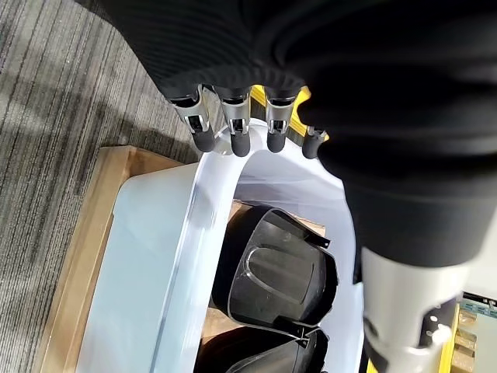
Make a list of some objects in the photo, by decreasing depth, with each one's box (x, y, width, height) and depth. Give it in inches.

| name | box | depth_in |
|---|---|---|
| wooden frame | [32, 146, 149, 227] | 16.1 |
| white plastic bin | [77, 119, 286, 254] | 9.0 |
| black plastic part | [267, 132, 19, 21] | 6.3 |
| black plastic part | [231, 133, 19, 24] | 6.1 |
| black plastic part | [302, 131, 23, 28] | 6.0 |
| black plastic part | [192, 126, 23, 26] | 5.9 |

